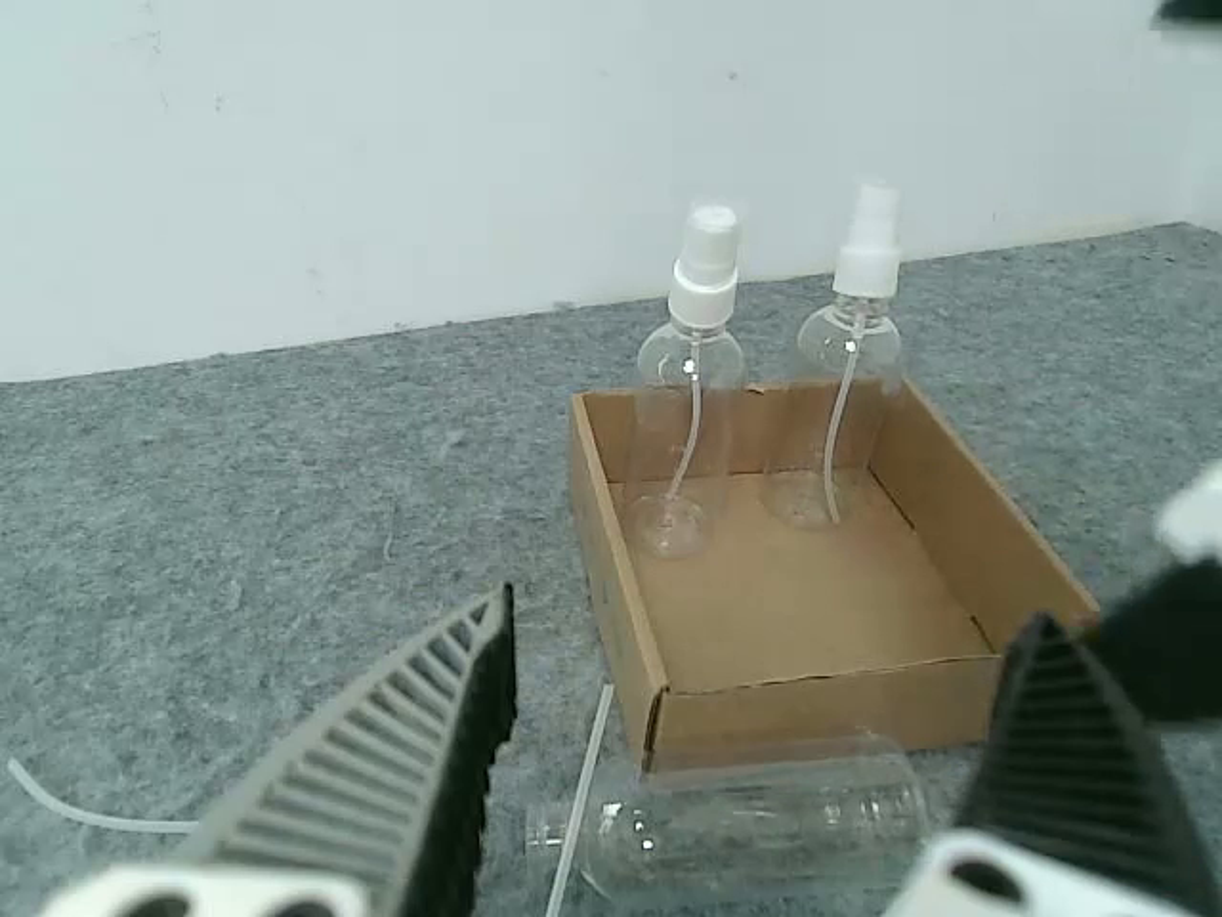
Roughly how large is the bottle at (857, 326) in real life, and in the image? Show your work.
True size ~ 15.9 cm
Edge pixels: (808, 527), (891, 189)
Apparent size = sqrt((891 - 808)**2 + (527 - 189)**2) = 348 px
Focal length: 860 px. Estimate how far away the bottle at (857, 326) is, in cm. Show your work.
Depth = focal length * true size / apparent size = 860 * 15.9 / 348 = 39.3 cm
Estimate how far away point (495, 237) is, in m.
0.545
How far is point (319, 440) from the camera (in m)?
0.448
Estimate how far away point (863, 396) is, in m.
0.391
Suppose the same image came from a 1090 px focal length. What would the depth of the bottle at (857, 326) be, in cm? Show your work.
Depth = focal length * true size / apparent size = 1090 * 15.9 / 348 = 49.8 cm
